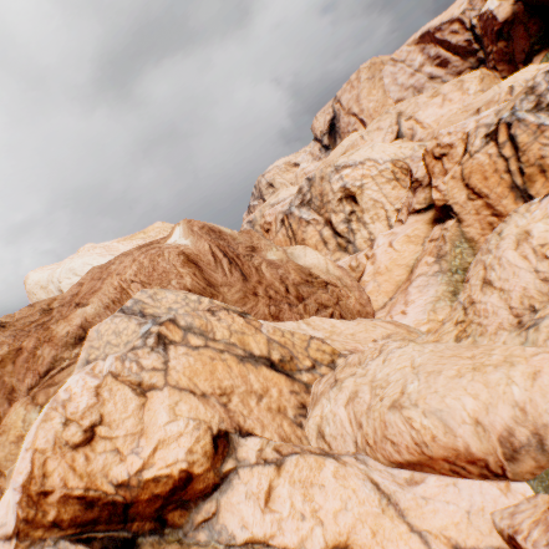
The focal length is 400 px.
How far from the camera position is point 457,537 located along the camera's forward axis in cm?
743

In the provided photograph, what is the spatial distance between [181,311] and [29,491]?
7.27 metres

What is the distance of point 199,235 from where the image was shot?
19920mm

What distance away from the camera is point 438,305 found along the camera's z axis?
24995 mm

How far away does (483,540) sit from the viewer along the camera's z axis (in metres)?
7.31

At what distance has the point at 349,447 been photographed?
10.1 metres

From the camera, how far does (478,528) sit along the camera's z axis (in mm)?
7456

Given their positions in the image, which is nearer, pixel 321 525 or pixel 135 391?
pixel 321 525

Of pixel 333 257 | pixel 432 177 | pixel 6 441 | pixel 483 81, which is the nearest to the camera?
pixel 6 441

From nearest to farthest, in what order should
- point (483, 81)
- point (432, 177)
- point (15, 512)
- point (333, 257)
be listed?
point (15, 512)
point (432, 177)
point (333, 257)
point (483, 81)

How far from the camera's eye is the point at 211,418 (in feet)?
31.9

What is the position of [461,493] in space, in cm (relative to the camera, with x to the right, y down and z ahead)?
(348, 415, 792)

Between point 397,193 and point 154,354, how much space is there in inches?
1465

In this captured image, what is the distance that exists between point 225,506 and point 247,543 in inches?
32.3

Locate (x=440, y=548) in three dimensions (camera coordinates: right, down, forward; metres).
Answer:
(2.89, 4.87, 7.39)

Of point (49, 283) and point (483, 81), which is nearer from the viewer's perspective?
point (49, 283)

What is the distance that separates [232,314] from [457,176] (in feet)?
65.3

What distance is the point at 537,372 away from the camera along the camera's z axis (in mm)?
7697

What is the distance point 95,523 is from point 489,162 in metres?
26.6

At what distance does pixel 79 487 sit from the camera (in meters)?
8.11

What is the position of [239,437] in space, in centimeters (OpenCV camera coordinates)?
(-90, 403, 978)

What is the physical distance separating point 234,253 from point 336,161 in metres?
30.4

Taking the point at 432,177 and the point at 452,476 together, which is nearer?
the point at 452,476
